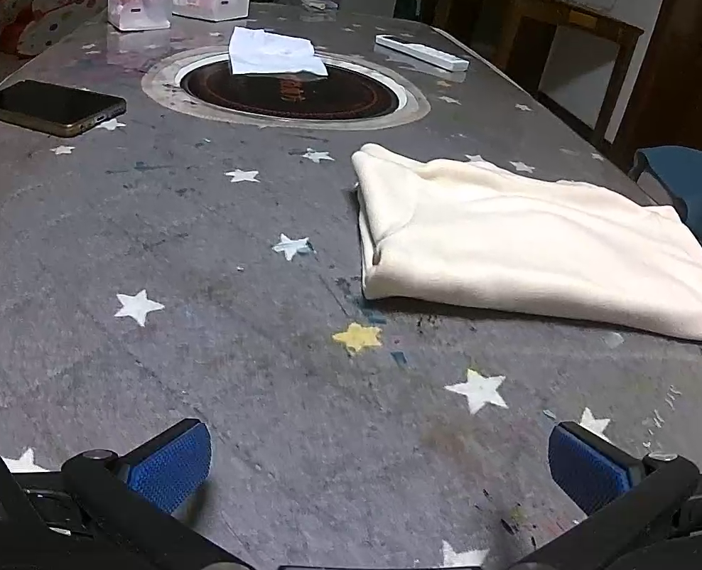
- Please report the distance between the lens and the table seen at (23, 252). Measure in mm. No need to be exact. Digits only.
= 254
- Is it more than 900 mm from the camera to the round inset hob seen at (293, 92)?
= No
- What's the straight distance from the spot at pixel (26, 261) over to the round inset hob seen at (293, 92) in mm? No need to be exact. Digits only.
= 364
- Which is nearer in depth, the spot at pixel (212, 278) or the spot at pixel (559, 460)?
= spot at pixel (559, 460)
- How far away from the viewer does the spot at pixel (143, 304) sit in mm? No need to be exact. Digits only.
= 239
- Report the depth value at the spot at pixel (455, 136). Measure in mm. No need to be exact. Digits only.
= 491
